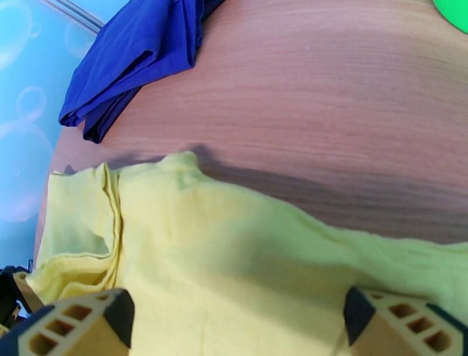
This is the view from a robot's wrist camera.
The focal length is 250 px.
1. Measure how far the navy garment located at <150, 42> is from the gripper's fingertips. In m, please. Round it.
Approx. 0.25 m.
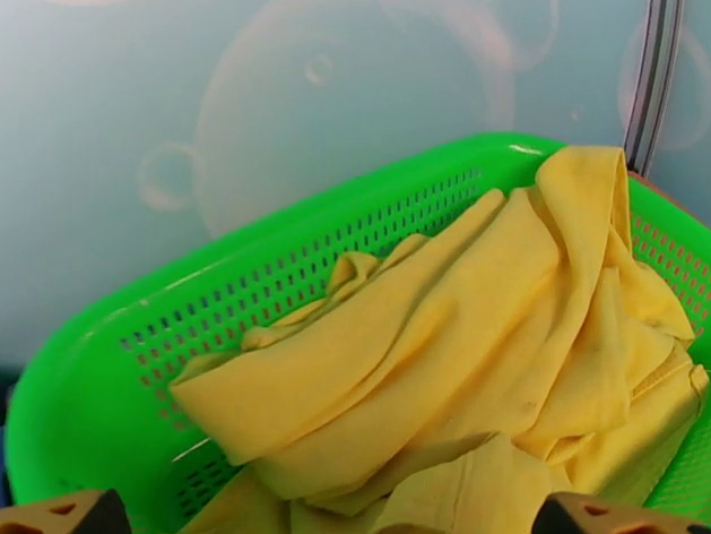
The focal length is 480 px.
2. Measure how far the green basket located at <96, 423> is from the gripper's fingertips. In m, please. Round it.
Approx. 0.16 m.
